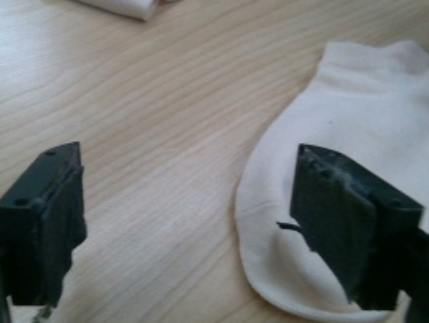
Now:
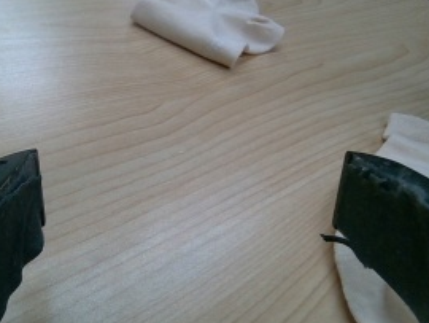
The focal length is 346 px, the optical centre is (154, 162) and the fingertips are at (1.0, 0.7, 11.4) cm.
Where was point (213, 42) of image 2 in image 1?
out of view
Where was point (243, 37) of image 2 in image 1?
out of view
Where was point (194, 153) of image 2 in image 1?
[92, 122]
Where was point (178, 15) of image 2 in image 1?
out of view
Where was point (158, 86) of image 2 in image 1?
[60, 54]
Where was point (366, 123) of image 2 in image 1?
[299, 58]
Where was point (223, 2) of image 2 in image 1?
out of view
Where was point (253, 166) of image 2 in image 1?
[158, 126]
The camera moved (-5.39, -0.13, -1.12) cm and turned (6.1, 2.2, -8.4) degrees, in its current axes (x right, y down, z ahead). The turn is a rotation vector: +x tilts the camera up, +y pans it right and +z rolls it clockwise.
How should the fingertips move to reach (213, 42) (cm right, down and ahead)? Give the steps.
Same point in image 1: out of view, so can't triangulate
Depth ≈ 22.6 cm
Right of the camera = (x − centre x) × depth / focal length = (213 − 154) × 22.6 / 346 = 3.9 cm
Down from the camera = (y − centre y) × depth / focal length = (42 − 162) × 22.6 / 346 = -7.8 cm
From the fingertips = (right, down, depth) − fingertips = (3.9, -7.8, 22.6) − (1.0, 0.7, 11.4) = (2.9, -8.5, 11.2) cm
Between the fingers? no
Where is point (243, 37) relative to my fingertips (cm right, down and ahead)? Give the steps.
Same point in image 1: out of view, so can't triangulate
Depth ≈ 25.4 cm
Right of the camera = (x − centre x) × depth / focal length = (243 − 154) × 25.4 / 346 = 6.5 cm
Down from the camera = (y − centre y) × depth / focal length = (37 − 162) × 25.4 / 346 = -9.2 cm
From the fingertips = (right, down, depth) − fingertips = (6.5, -9.2, 25.4) − (1.0, 0.7, 11.4) = (5.5, -9.9, 14.0) cm
Between the fingers? no
